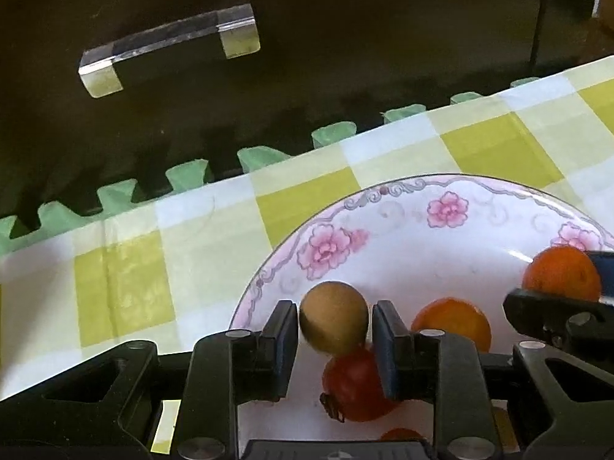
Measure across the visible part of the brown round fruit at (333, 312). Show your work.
Physical span ≈ 2.5 cm
Endpoints: (333, 281), (333, 355)
Span in the image = 355 − 281 = 74 px
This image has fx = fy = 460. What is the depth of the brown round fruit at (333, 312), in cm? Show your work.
Depth = focal length × physical span ÷ span in the image = 460 × 2.5 ÷ 74 = 15.5 cm
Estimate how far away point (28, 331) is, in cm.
20.2
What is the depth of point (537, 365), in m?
0.09
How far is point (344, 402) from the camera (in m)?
0.15
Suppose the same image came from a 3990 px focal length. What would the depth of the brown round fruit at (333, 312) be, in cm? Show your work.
Depth = focal length × physical span ÷ span in the image = 3990 × 2.5 ÷ 74 = 134.8 cm
